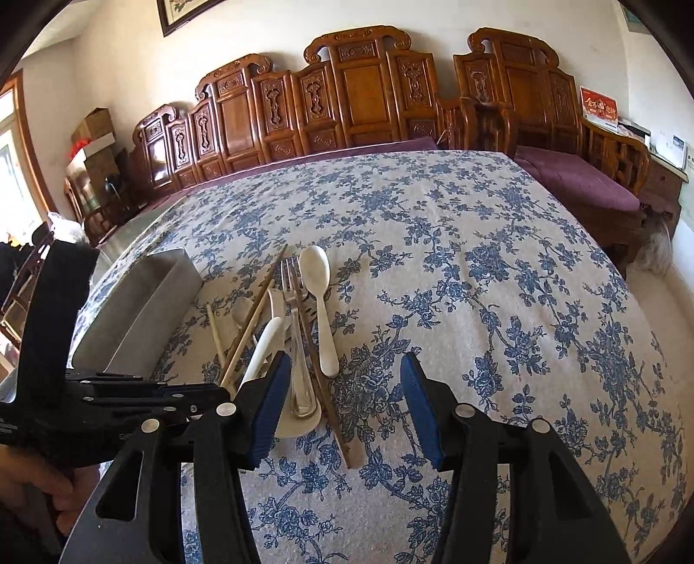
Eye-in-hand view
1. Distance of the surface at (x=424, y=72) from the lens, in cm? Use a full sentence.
From where the picture was taken, the surface at (x=424, y=72) is about 89 cm away.
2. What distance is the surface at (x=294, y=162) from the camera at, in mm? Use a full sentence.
The camera sees the surface at (x=294, y=162) at a depth of 1134 mm.
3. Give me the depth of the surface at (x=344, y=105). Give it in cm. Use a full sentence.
The z-distance from the camera to the surface at (x=344, y=105) is 106 cm.
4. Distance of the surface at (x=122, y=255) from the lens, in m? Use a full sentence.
Measured from the camera, the surface at (x=122, y=255) is 0.53 m away.
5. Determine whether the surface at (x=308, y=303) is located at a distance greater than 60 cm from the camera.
No
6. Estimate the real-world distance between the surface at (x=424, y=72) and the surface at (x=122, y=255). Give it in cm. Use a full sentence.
A string stretched from the surface at (x=424, y=72) to the surface at (x=122, y=255) would measure 140 cm.
